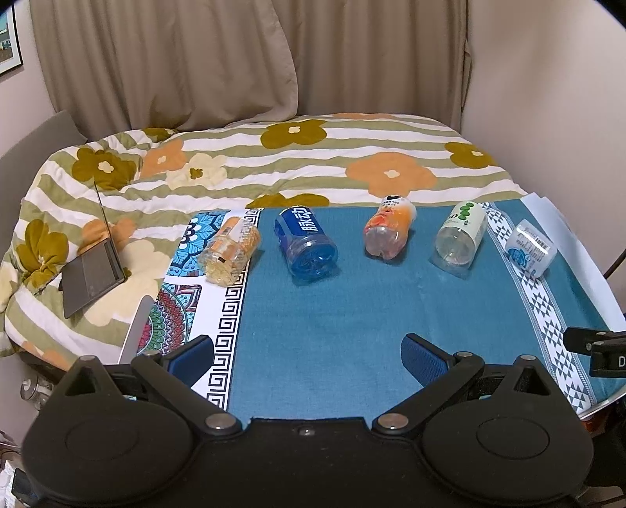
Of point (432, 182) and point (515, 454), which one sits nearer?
point (515, 454)

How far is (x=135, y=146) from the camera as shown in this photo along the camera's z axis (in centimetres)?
116.8

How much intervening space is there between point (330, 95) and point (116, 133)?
1.173 meters

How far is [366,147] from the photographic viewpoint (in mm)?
981

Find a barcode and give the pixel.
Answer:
[539,240]

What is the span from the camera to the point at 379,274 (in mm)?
384

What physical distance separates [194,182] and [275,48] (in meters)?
0.688

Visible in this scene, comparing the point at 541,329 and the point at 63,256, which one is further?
the point at 63,256

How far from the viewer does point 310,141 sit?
102.2 centimetres

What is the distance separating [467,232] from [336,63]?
49.28 inches

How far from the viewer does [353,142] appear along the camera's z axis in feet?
3.293

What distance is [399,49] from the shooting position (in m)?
1.066

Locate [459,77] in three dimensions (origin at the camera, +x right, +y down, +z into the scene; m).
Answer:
(0.760, -0.966, 1.071)

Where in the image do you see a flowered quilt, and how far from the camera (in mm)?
[313,156], 962 mm

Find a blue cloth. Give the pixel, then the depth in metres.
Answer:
[333,313], 0.349 metres

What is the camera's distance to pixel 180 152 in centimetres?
107.7

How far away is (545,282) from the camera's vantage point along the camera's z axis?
1.133ft

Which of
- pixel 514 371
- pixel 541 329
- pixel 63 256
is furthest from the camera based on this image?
pixel 63 256

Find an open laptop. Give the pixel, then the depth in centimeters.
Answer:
(94,270), 68.2 centimeters

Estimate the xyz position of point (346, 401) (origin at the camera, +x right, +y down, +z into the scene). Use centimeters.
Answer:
(4.0, 13.3, 27.6)

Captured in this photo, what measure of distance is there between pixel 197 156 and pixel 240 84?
1.464 ft
